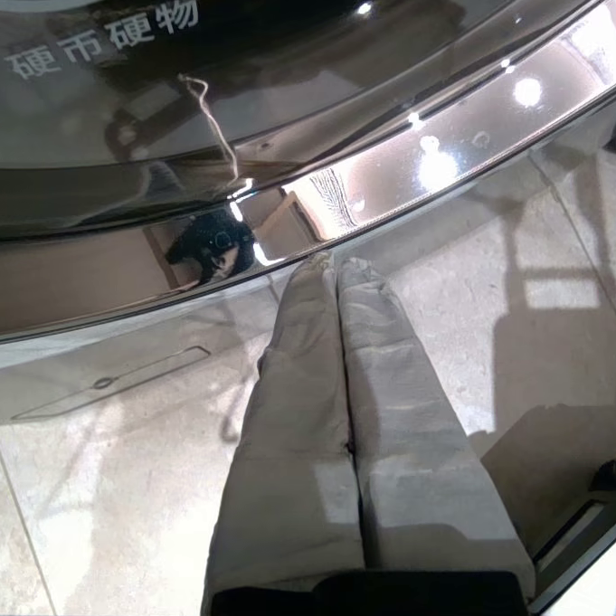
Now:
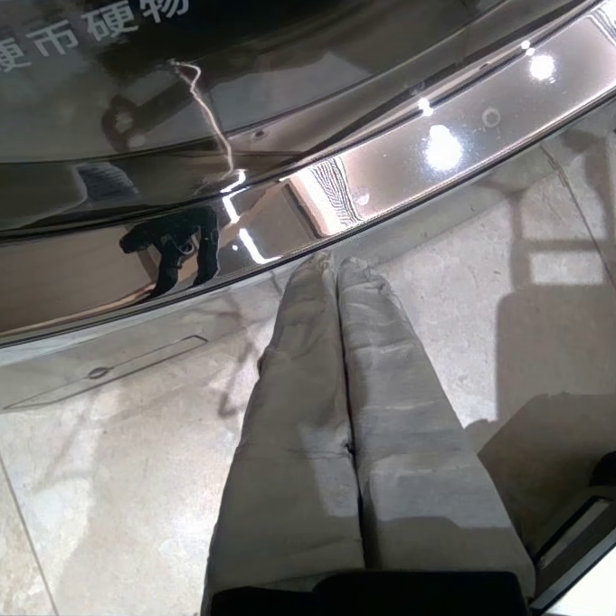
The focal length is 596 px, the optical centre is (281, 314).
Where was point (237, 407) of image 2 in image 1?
[238, 427]
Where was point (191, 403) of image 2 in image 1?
[193, 416]
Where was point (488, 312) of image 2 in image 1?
[485, 325]
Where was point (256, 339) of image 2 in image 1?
[256, 352]
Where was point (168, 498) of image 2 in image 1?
[171, 510]
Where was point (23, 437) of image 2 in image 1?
[29, 450]
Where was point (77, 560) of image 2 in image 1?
[80, 572]
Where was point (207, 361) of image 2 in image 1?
[209, 374]
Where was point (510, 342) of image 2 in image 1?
[507, 354]
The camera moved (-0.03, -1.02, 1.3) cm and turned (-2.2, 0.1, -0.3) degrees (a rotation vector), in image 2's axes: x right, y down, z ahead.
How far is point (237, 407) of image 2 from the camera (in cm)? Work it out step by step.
In image 1: (238, 427)
Lens distortion: small
With the camera's turn undone = (238, 427) rotated by (2.2, -0.1, 0.3) degrees = (237, 403)
Parallax in y = 403 − 407 = -4 px, too small to triangulate
Depth ≈ 63.7 cm
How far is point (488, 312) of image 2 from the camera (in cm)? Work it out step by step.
In image 1: (485, 325)
Lens distortion: small
With the camera's turn undone = (485, 325) rotated by (2.2, -0.1, 0.3) degrees = (484, 303)
Parallax in y = 303 − 312 = -9 px, too small to triangulate
Depth ≈ 63.8 cm
